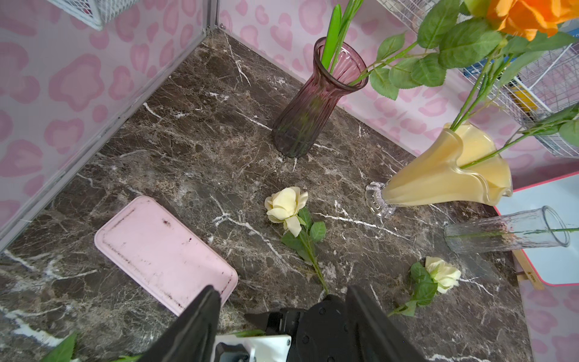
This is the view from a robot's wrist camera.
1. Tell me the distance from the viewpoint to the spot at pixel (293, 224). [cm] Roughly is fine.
37 cm
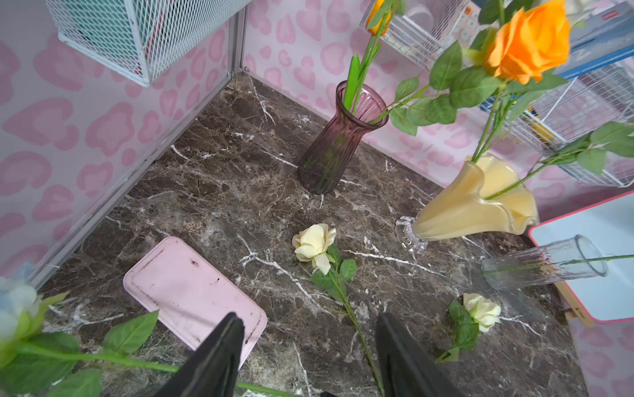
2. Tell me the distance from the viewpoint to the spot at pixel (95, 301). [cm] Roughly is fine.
31 cm
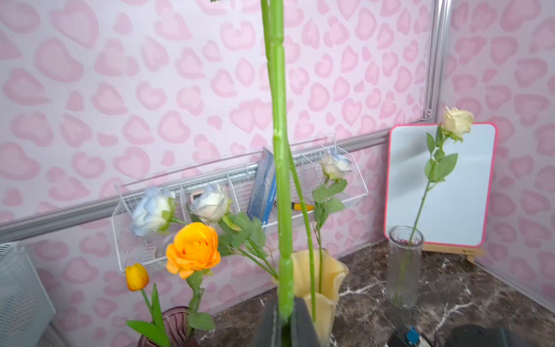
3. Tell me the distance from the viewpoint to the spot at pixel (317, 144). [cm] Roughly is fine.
68 cm
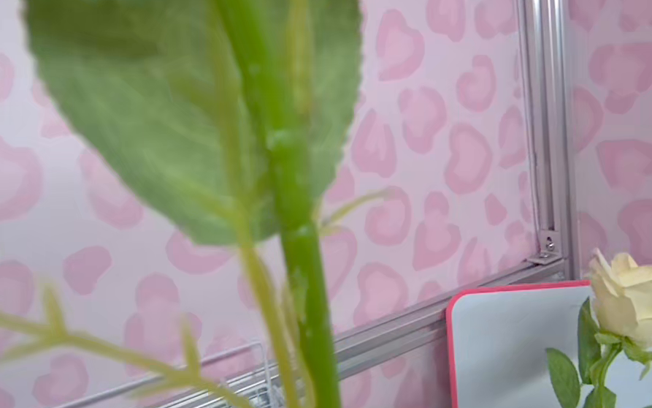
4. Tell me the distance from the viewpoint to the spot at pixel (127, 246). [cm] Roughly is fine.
40 cm
